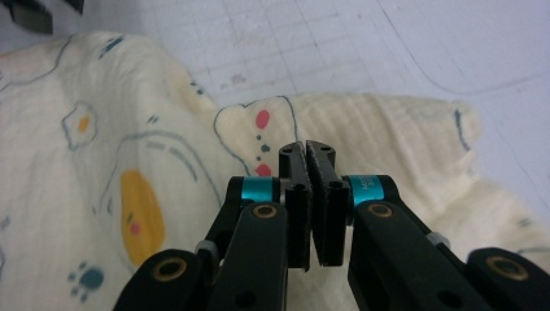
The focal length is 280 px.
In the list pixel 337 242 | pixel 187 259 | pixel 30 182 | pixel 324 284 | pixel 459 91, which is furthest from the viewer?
pixel 459 91

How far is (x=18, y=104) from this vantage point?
0.521 ft

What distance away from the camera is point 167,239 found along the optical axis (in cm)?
10.5

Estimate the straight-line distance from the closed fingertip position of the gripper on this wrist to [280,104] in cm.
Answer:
6.3

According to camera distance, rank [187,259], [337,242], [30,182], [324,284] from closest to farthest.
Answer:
1. [187,259]
2. [337,242]
3. [324,284]
4. [30,182]

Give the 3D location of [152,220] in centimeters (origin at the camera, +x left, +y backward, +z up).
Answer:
(4.7, -10.9, -2.6)

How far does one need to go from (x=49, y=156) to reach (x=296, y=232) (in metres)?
0.140

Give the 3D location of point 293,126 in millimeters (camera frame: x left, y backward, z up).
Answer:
(-11, -159, 16)

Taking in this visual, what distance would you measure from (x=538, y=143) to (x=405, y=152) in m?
0.089

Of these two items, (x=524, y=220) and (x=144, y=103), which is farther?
(x=524, y=220)

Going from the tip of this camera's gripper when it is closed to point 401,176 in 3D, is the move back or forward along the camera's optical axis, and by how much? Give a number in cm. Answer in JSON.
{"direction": "forward", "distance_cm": 2.9}

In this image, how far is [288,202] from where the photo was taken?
3.13 inches

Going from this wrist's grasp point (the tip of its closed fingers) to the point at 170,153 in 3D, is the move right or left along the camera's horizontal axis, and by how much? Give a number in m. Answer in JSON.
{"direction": "left", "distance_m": 0.053}

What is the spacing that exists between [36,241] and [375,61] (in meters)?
0.202

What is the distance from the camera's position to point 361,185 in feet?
0.271

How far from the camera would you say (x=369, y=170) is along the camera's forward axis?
0.146 meters

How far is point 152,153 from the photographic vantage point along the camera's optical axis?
117 mm

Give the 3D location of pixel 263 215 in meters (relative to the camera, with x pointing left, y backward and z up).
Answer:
(0.003, -0.069, -0.015)

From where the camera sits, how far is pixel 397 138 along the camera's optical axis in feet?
0.480

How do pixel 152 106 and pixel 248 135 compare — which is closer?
pixel 152 106

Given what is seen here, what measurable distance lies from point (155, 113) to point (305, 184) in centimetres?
8.0

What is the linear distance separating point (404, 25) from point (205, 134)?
15.3cm

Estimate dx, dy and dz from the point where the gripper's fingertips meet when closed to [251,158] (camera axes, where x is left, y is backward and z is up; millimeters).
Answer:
(21, -31, 5)

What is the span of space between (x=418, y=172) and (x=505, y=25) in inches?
5.54

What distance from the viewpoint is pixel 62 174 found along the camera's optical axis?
5.51 inches

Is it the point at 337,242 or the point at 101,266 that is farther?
the point at 101,266

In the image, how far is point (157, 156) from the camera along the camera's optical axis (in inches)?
4.61
